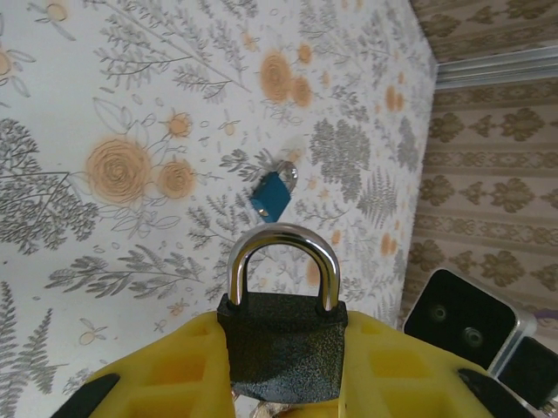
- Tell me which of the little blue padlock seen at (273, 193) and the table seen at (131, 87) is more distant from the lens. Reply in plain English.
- I'd go with the little blue padlock.
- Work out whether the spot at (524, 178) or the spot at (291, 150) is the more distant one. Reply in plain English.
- the spot at (524, 178)
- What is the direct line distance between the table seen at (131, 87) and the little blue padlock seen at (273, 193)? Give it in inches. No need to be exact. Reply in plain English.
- 6in
